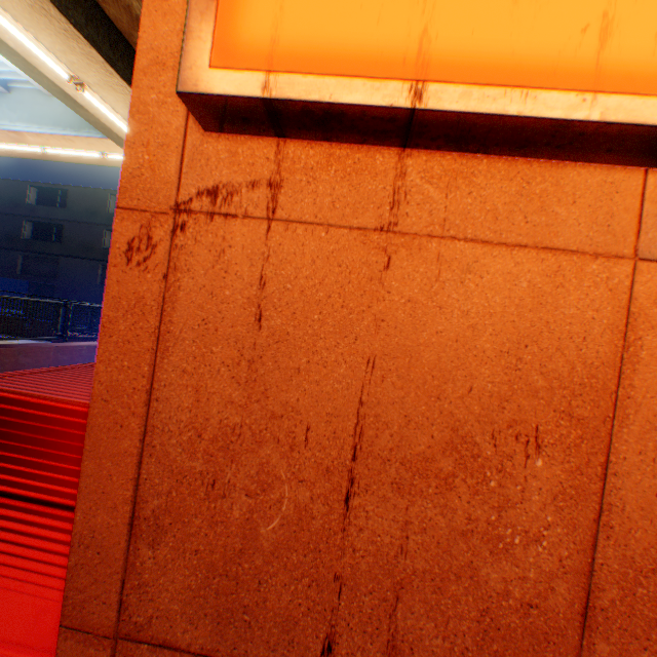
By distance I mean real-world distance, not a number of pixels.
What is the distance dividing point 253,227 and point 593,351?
1155 mm

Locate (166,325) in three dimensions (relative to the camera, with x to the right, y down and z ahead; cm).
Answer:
(-56, -1, 114)

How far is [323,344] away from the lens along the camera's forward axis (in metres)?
1.09

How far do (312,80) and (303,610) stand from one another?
162 centimetres

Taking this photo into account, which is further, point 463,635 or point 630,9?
point 463,635

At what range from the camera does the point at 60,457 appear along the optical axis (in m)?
1.35

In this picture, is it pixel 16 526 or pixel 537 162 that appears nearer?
pixel 537 162

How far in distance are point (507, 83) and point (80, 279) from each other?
1361 inches

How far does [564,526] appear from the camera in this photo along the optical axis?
1014 mm

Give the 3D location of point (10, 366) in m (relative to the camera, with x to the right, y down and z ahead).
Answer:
(-7.96, 0.96, 8.23)

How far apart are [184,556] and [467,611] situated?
0.94 m

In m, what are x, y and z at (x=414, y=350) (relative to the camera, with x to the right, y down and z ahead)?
(0.28, 0.07, 1.06)

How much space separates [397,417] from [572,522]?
24.1 inches

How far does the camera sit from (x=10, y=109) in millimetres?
11133

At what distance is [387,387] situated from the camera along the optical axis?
107 centimetres

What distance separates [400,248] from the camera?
1.07m

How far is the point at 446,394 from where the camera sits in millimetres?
1050

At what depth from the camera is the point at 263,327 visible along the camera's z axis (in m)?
1.11

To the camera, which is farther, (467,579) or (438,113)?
(467,579)

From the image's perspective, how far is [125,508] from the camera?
114cm

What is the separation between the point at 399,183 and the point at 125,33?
279 inches

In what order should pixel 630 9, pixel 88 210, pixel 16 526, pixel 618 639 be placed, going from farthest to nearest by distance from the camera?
pixel 88 210 > pixel 16 526 > pixel 618 639 > pixel 630 9

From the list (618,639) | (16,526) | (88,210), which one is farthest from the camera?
(88,210)
